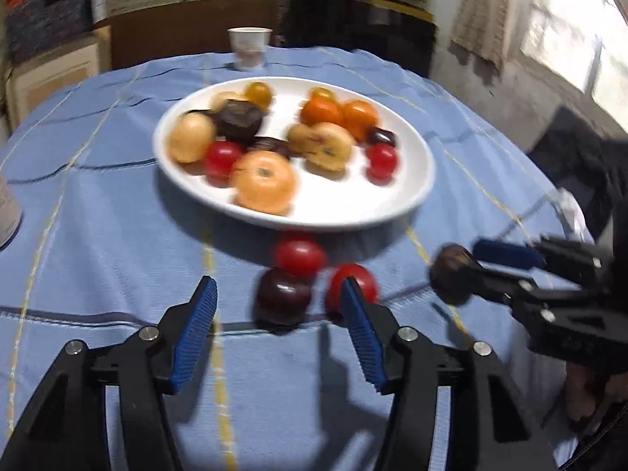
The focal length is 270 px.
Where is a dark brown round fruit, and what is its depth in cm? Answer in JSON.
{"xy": [239, 121], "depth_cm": 19.6}
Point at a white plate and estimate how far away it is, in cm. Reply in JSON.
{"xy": [326, 205], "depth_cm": 20.1}
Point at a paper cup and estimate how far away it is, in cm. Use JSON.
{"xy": [249, 42], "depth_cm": 40.7}
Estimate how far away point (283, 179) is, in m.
0.171
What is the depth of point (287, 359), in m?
0.128
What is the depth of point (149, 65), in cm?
47.5
